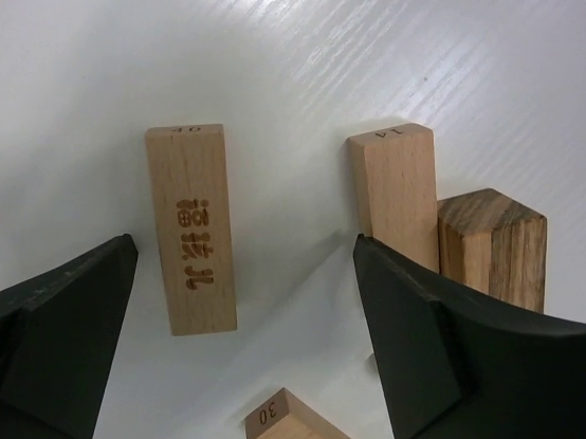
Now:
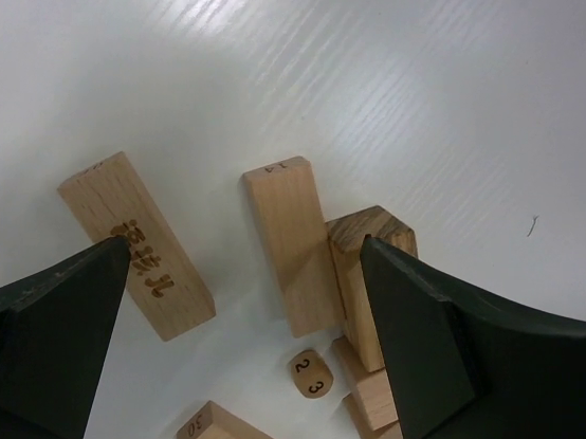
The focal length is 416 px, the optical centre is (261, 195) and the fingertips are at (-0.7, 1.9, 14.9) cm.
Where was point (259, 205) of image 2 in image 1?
[368, 174]
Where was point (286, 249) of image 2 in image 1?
[389, 228]
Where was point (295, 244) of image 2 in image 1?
[400, 224]
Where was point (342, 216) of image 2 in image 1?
[452, 196]
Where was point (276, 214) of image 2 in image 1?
[385, 186]
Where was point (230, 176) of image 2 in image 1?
[335, 139]
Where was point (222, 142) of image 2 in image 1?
[331, 99]
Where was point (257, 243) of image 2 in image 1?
[355, 219]
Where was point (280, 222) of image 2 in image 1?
[388, 196]
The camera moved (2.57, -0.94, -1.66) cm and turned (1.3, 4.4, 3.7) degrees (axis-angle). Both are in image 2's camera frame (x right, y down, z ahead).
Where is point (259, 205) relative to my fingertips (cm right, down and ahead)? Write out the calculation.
In image 1: (368, 174)
Lens distortion: small
Without the rotation = (368, 174) rotated by (-1.3, -4.4, -3.7) degrees = (333, 178)
Parallax in x = 333 - 259 = 74 px
Pixels from centre = 333 - 261 = 72 px
Depth = (focal length * move right - pixels from centre * move ahead) / parallax = (416 * 2.57 - 72 * (-1.66)) / 74 = (1069.12 - (-119.52)) / 74 = 1188.64 / 74 = 16.1 cm
Right of the camera = (x - centre x) * depth / focal length = (259 - 261) * 16.1 / 416 = -0.1 cm
Down from the camera = (y - centre y) * depth / focal length = (205 - 195) * 16.1 / 416 = 0.4 cm
Offset = (right, down, depth) - fingertips = (-0.1, 0.4, 16.1) - (-0.7, 1.9, 14.9) = (0.6, -1.5, 1.2) cm
Between the fingers? no
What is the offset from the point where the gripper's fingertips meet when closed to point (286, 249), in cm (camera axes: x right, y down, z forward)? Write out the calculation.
In image 1: (389, 228)
Lens distortion: small
Without the rotation = (389, 228) rotated by (-1.3, -4.4, -3.7) degrees = (357, 230)
Parallax in x = 357 - 286 = 71 px
Pixels from centre = 357 - 261 = 96 px
Depth = (focal length * move right - pixels from centre * move ahead) / parallax = (416 * 2.57 - 96 * (-1.66)) / 71 = (1069.12 - (-159.36)) / 71 = 1228.48 / 71 = 17.3 cm
Right of the camera = (x - centre x) * depth / focal length = (286 - 261) * 17.3 / 416 = 1.0 cm
Down from the camera = (y - centre y) * depth / focal length = (249 - 195) * 17.3 / 416 = 2.2 cm
Offset = (right, down, depth) - fingertips = (1.0, 2.2, 17.3) - (-0.7, 1.9, 14.9) = (1.7, 0.3, 2.4) cm
Between the fingers? no
